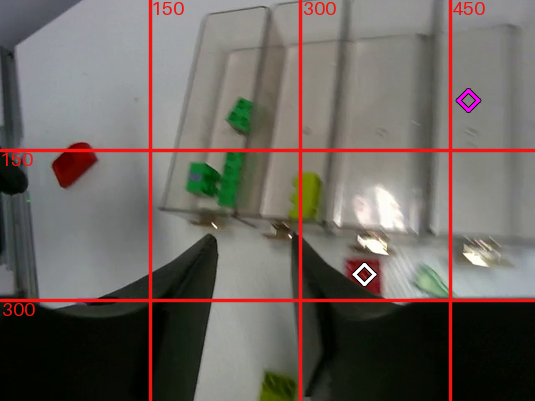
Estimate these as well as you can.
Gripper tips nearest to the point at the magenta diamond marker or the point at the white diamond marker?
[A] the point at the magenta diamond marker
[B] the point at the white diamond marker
[B]
